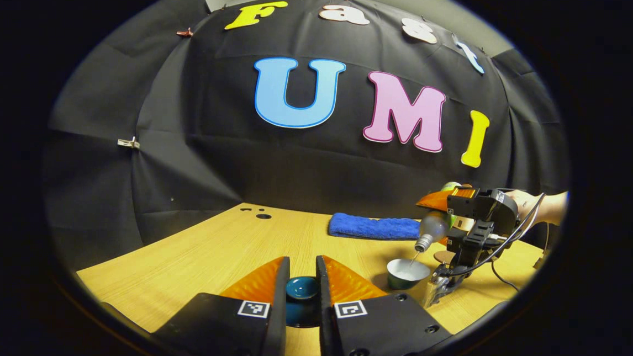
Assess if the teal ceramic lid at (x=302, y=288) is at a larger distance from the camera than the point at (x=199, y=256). nope
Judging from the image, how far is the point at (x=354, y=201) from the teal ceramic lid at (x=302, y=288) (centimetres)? approximately 61.8cm
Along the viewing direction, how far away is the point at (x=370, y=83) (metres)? approximately 0.577m
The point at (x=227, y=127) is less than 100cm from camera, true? yep
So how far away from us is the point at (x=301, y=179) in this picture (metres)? approximately 0.674m
